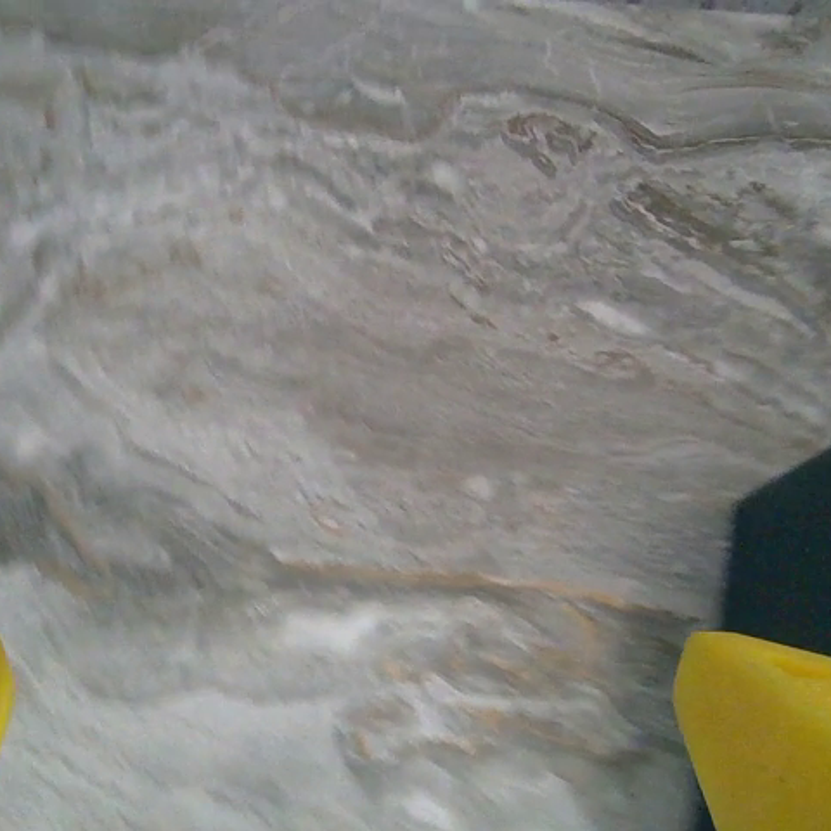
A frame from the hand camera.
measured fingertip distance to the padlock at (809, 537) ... 8.0 inches
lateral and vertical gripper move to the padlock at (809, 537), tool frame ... right by 6.1 inches / down by 2.4 inches
